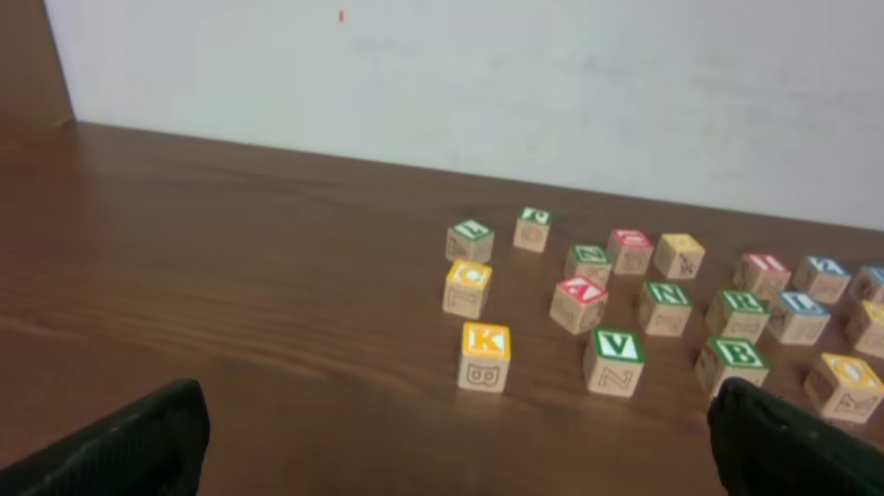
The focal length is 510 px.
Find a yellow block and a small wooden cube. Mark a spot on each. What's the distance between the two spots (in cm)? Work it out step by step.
Yellow block: pixel (484, 337), depth: about 32.6 cm
Small wooden cube: pixel (845, 386), depth: about 32.2 cm
Gap in the image plane: about 23.2 cm
Depth gap = 32.6 - 32.2 = 0.4 cm
Total distance = sqrt(gap in the image plane^2 + depth gap^2) = sqrt(23.2^2 + 0.4^2) = 23.2 cm
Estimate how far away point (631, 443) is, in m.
0.302
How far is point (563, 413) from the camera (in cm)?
31.7
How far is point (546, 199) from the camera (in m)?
0.588
